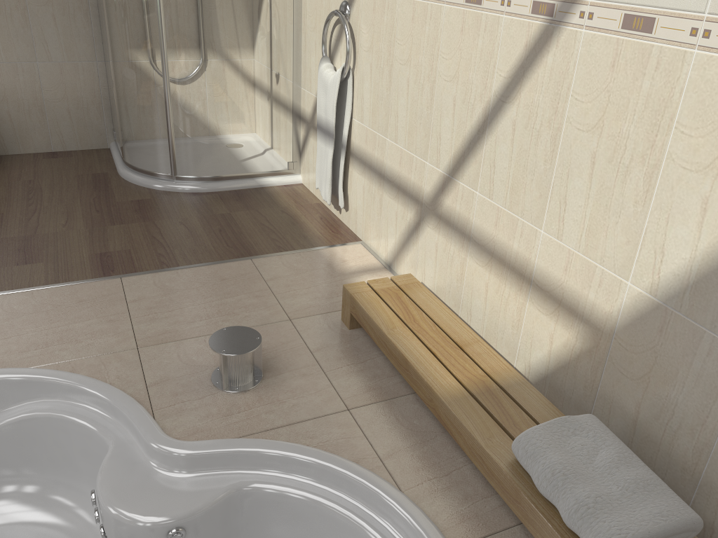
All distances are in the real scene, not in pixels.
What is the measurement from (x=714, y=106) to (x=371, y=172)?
60.1 inches

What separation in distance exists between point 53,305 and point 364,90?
1412mm

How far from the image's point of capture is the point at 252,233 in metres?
2.75

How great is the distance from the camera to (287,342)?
2.01 metres

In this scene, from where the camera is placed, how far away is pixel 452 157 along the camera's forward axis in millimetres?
1991

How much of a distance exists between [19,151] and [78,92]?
1.57 ft

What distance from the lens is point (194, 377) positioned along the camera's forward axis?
1.82 metres

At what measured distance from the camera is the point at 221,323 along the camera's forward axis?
2090 mm

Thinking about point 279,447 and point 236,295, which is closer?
point 279,447

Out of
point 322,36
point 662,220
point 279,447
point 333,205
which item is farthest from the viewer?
point 333,205

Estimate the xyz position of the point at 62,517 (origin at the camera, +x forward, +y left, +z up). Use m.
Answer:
(1.81, 0.86, -0.73)

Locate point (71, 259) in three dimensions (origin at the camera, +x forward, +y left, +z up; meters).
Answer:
(2.44, 1.13, 0.04)

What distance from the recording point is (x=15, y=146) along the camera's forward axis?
3.52 m

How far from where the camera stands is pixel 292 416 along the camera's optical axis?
1.69 metres

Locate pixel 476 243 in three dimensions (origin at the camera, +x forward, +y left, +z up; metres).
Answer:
(1.94, -0.37, 0.08)

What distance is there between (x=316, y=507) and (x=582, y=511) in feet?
2.07

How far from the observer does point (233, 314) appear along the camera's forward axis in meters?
2.14

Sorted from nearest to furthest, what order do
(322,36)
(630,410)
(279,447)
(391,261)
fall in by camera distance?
(630,410), (279,447), (391,261), (322,36)

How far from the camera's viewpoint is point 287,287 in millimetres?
2331

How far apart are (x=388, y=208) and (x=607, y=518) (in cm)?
152

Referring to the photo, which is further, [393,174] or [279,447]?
[393,174]

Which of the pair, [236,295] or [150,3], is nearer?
[236,295]

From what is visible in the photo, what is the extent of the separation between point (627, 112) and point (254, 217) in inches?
74.9
